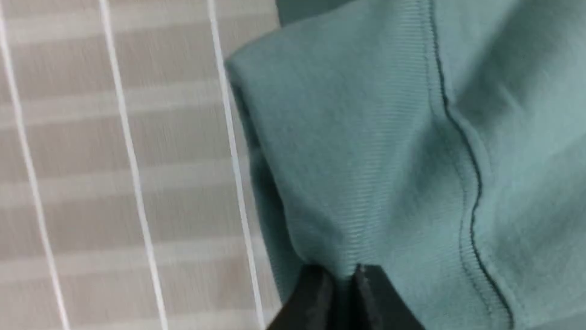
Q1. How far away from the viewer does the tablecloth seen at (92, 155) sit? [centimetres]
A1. Estimated at 25.1 cm.

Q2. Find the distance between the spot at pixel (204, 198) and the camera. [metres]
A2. Estimated at 0.250 m.

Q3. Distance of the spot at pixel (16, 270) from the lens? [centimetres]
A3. It's roughly 26.3 cm from the lens.

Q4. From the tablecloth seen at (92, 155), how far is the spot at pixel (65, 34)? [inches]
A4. That's roughly 2.1 in.

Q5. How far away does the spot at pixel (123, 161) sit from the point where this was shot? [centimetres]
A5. It's 25.0 cm away.

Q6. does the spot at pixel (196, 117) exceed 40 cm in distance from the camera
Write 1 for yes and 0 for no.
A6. 0

